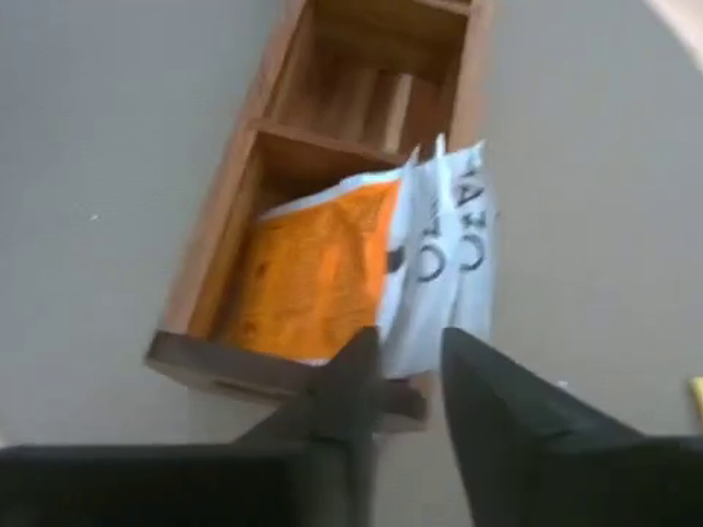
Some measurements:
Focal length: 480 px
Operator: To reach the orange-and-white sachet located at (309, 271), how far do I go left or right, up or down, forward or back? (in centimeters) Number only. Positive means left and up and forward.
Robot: [2.8, 0.5, 3.4]
